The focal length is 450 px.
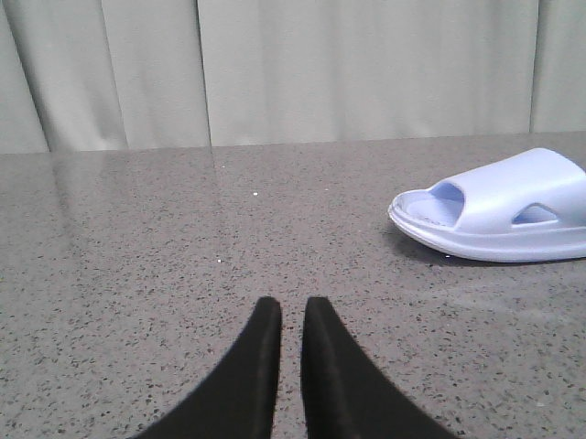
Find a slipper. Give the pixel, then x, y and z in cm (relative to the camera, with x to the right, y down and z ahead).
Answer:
(499, 206), at (13.7, 0.3, 30.3)

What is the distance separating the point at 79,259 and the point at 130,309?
0.307ft

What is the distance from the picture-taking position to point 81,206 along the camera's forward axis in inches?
17.89

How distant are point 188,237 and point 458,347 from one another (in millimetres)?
227

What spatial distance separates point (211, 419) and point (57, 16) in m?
0.64

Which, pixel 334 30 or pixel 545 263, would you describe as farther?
pixel 334 30

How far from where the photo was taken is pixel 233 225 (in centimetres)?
39.2

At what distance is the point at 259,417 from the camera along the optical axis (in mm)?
65

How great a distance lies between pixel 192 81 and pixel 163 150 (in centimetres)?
10.5

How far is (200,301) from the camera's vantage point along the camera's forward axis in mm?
288

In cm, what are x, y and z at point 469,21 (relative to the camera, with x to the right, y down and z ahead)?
(21.8, -22.4, 56.6)

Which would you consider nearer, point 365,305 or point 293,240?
point 365,305

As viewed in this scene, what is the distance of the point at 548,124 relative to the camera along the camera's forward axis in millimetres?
610

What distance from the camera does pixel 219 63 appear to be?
593mm

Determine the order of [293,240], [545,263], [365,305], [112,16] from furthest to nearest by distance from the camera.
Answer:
[112,16] → [293,240] → [545,263] → [365,305]

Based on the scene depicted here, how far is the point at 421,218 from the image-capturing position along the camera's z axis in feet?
1.09

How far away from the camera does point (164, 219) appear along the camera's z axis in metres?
0.41

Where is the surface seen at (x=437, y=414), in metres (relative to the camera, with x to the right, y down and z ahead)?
(0.063, 0.093, 0.199)
